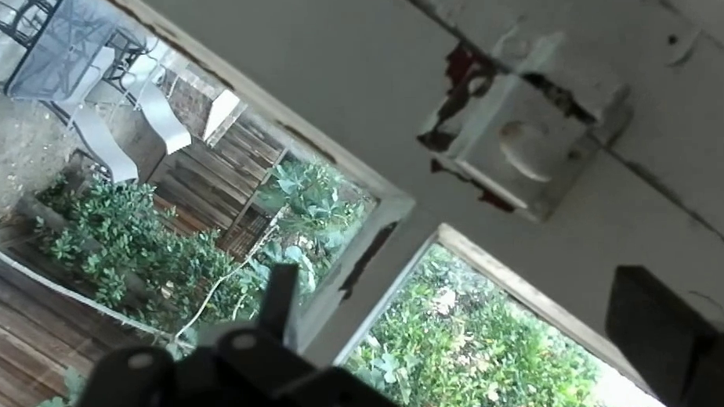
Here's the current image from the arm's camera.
The depth at the box-shaped latch at (529,143) is 168 mm.
The depth at the surface at (474,155) is 167 mm.
The z-distance from the camera to the surface at (84,34) is 3411 mm.
The surface at (60,87) appears at a camera distance of 3580 mm.
Looking through the camera, the surface at (363,365) is about 3211 mm away.
Along the camera's viewing axis, the surface at (477,49) is 175 mm out.
The distance from the box-shaped latch at (529,143) to the surface at (474,155) is 16 mm.
